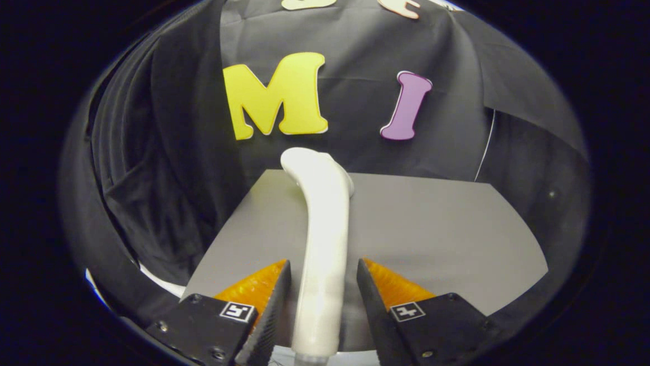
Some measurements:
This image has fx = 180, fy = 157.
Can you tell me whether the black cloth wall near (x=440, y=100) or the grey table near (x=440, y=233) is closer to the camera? the grey table
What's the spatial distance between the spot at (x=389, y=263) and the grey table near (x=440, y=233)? 83 millimetres
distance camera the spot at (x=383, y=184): 275 millimetres
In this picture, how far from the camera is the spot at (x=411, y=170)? 558 millimetres
